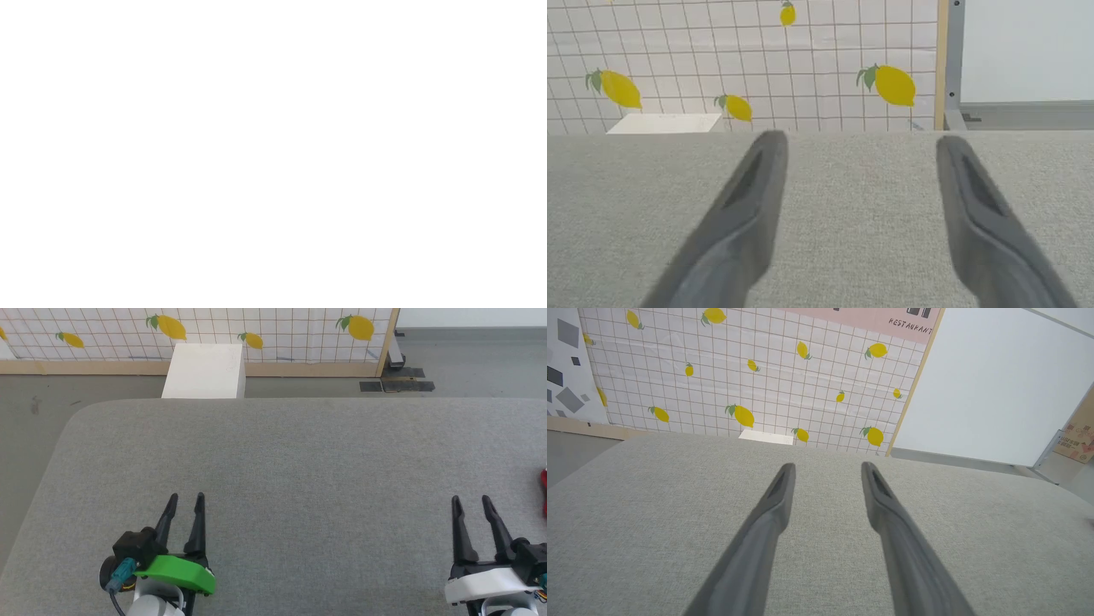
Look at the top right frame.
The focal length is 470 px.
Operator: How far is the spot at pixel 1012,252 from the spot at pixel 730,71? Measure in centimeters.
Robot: approx. 95.0 centimeters
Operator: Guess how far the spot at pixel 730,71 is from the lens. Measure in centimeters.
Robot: approx. 98.4 centimeters
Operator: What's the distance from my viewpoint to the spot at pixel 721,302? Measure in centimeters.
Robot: approx. 7.5 centimeters
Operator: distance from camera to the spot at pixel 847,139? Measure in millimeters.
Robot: approx. 444 millimeters
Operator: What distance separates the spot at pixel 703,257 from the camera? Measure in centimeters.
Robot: approx. 7.9 centimeters
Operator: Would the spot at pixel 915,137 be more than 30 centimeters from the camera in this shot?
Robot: yes
